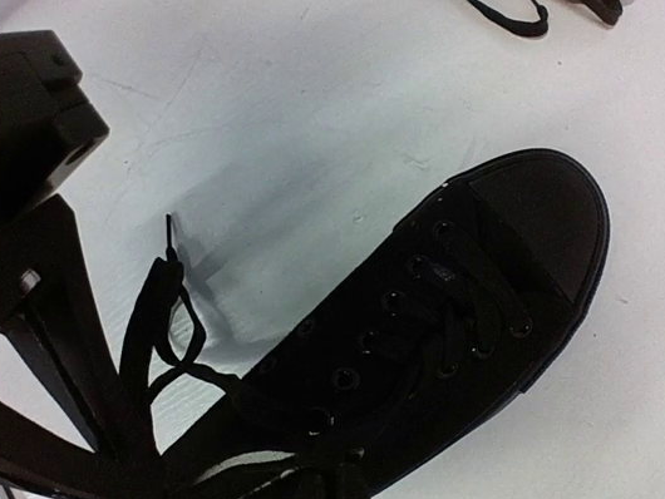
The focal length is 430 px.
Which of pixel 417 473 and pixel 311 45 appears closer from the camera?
pixel 417 473

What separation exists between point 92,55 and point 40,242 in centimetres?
24.6

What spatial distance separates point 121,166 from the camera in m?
0.232

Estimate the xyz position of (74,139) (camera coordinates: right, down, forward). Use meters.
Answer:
(-0.050, -0.022, 0.073)

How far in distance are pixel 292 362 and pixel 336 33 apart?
188 mm

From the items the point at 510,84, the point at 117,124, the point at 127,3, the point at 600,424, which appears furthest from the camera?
the point at 127,3

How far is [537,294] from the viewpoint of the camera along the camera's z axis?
0.489 feet

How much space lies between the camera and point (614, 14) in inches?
8.16

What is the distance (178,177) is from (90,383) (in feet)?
0.503

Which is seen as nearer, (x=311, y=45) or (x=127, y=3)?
(x=311, y=45)

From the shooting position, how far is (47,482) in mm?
67

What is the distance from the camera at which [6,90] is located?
0.181 feet

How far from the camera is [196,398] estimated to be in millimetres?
199

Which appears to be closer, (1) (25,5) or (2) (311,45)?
(2) (311,45)

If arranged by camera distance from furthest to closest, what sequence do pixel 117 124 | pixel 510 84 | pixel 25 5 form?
1. pixel 25 5
2. pixel 117 124
3. pixel 510 84

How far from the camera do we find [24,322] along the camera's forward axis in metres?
0.092

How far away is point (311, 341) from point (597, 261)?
11.8cm

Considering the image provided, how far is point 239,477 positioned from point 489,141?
19.1cm

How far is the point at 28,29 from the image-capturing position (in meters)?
0.279

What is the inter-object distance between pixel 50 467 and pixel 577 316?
0.179 m

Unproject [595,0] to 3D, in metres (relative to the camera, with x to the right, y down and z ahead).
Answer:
(0.165, -0.158, 0.207)

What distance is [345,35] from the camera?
233 millimetres

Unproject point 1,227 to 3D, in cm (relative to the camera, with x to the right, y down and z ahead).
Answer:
(-6.9, -0.5, 7.2)
